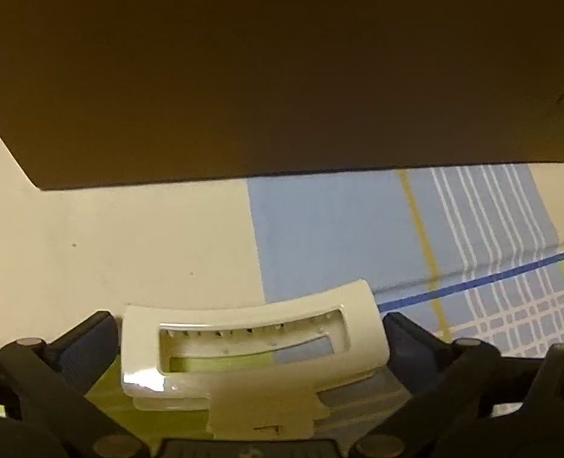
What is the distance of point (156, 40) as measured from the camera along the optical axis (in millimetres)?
110

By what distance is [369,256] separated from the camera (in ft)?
0.589

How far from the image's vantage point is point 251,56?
12.1 centimetres

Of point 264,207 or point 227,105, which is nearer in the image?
point 227,105

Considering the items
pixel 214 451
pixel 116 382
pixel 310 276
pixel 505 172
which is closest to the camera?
pixel 214 451

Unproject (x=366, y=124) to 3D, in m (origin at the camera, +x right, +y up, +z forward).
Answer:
(0.031, 0.038, 0.161)

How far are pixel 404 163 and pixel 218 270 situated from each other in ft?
0.303

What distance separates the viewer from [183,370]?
134 mm

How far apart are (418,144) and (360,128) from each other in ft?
0.104

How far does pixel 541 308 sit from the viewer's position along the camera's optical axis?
17.9 centimetres

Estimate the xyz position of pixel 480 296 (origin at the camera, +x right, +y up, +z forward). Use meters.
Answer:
(0.085, -0.029, 0.178)

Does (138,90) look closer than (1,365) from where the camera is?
No

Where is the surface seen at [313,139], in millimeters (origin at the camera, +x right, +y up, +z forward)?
(12, 34, 166)

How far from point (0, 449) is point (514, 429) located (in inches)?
3.14

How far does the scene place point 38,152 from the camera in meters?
0.147

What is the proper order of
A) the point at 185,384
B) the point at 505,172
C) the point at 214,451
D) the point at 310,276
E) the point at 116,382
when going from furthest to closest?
the point at 505,172 → the point at 310,276 → the point at 116,382 → the point at 185,384 → the point at 214,451

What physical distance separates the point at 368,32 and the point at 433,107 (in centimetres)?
5.0

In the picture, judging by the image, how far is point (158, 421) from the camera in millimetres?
143

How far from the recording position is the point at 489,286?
18.0cm

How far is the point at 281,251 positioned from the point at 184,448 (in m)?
0.119

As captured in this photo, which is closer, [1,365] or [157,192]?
[1,365]

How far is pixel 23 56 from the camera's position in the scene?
0.341ft

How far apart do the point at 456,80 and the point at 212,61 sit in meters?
0.083
